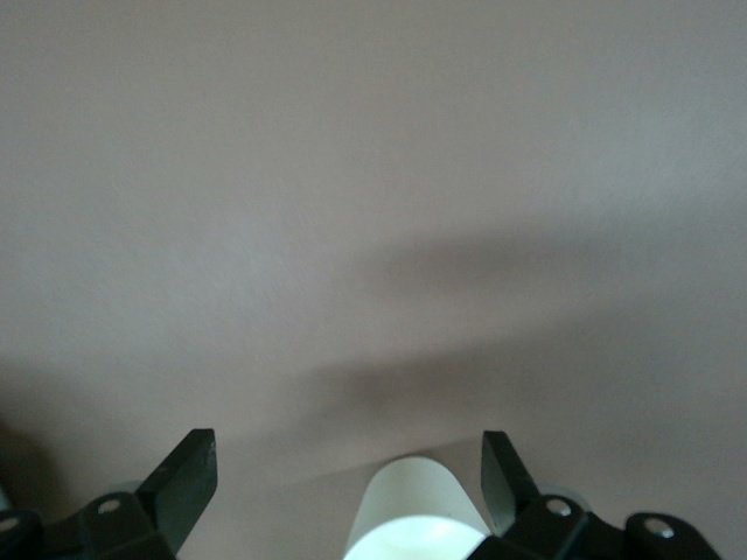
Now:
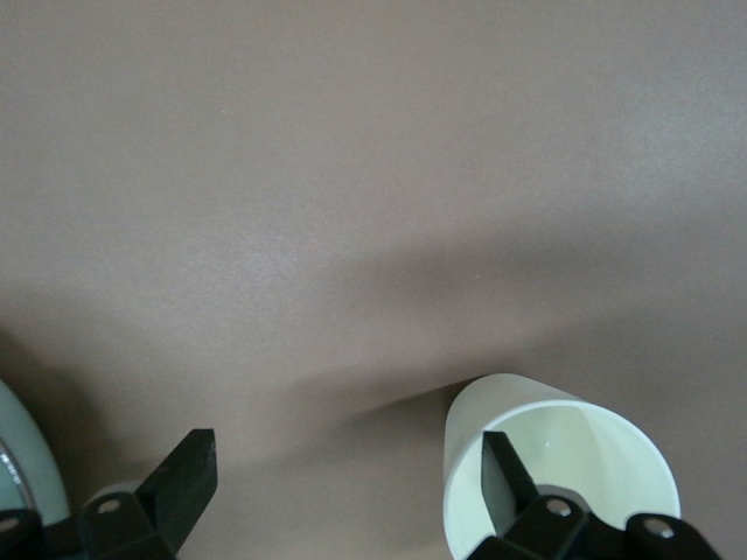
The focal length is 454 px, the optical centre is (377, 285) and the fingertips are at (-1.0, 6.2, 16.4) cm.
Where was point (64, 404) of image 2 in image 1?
[27, 466]
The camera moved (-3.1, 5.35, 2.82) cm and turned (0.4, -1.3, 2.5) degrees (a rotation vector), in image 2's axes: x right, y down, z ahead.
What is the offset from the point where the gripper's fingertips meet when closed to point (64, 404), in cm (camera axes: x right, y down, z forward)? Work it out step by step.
In image 1: (27, 466)
Lens distortion: small
With the camera's turn undone = (27, 466) rotated by (-0.4, 1.3, -2.5) degrees = (50, 481)
Shift in y = 481 - 404 = 77 px
Pixels from centre = 481 - 285 = 196 px
Depth = (focal length * move down - pixels from centre * move ahead) / shift = (454 * 5.35 - 196 * 2.82) / 77 = (2428.9 - 552.72) / 77 = 1876.18 / 77 = 24.4 cm
Right of the camera: about -17.0 cm
Down from the camera: about 6.5 cm
From the fingertips = (right, down, depth) - fingertips = (-17.0, 6.5, 24.4) - (-1.0, 6.2, 16.4) = (-16.0, 0.3, 8.0) cm
Is that point where the fingertips would close? no
